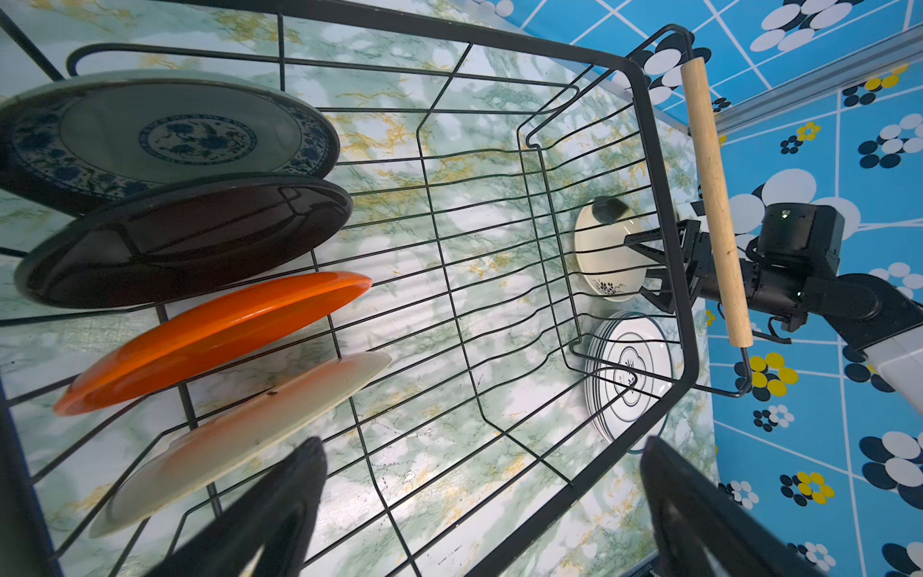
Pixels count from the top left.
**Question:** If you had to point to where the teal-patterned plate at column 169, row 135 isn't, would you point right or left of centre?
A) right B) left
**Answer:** A

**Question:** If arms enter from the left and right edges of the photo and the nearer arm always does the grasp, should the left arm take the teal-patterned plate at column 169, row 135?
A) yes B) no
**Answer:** A

